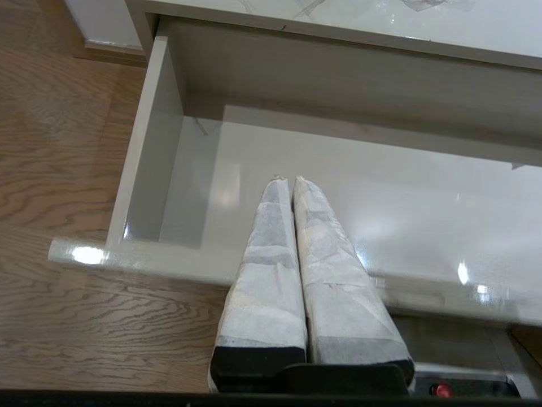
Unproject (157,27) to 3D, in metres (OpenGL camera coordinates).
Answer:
(-0.138, 0.212, -0.443)

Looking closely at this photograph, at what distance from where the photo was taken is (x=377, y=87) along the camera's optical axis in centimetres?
50.7

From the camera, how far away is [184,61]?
50.1 centimetres

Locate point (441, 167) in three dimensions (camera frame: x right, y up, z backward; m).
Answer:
(0.270, 0.057, -0.598)

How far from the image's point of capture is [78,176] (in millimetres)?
964

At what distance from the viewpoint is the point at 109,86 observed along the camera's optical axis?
41.41 inches

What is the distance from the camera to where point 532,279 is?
0.556m

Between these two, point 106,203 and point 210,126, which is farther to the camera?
point 106,203

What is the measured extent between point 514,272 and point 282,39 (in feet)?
1.552

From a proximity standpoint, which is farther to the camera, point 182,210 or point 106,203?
point 106,203

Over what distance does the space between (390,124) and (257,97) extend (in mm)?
217

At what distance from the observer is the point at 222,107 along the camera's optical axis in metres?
0.600

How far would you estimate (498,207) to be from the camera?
586mm

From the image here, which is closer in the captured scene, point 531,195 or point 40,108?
point 531,195

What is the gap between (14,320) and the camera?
851 mm

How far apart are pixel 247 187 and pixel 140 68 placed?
2.357 feet

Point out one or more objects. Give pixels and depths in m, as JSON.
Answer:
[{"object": "drawer", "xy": [292, 141], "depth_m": 0.594}]

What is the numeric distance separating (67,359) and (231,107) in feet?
2.290
